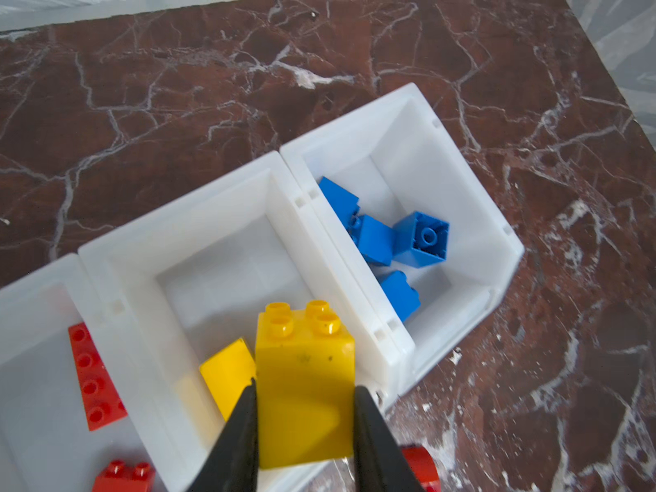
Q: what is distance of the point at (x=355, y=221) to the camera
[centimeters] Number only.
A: 24.2
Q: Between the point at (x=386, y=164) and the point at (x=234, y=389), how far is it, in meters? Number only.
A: 0.218
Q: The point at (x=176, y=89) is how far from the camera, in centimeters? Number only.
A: 24.6
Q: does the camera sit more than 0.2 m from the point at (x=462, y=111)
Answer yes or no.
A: Yes
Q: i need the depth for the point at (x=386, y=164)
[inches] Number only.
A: 10.6
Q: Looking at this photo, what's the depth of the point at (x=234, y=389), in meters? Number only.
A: 0.178
